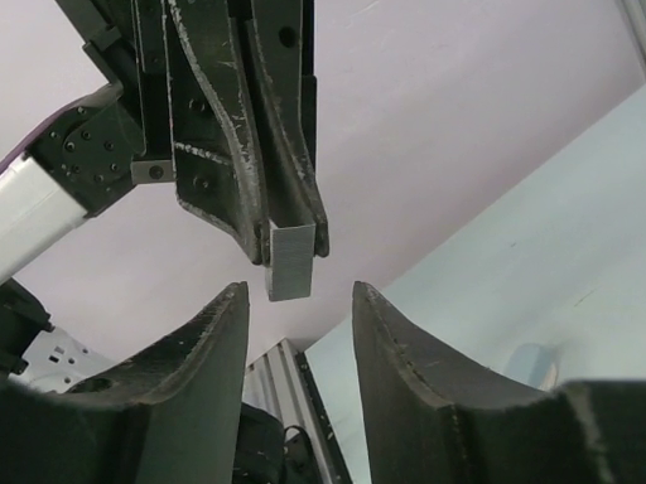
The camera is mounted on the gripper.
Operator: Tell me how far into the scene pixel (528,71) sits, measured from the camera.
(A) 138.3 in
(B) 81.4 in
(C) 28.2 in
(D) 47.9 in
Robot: C
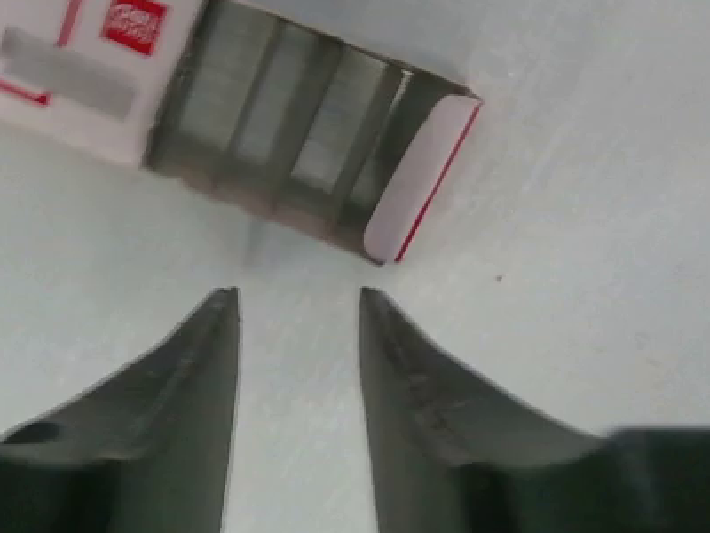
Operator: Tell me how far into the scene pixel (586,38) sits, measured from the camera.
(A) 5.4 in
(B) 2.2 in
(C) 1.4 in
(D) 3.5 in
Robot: A
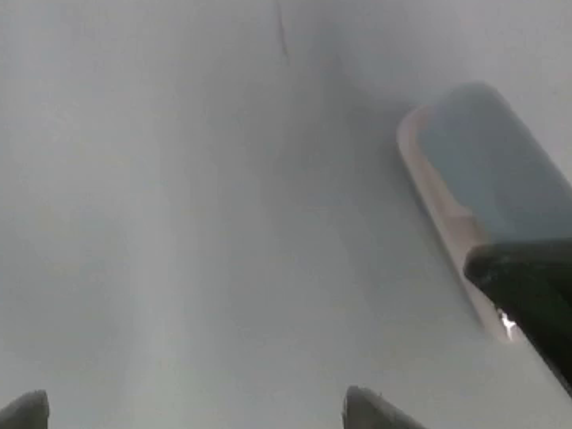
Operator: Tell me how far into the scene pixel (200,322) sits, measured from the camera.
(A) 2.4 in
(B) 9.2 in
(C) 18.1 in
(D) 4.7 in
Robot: B
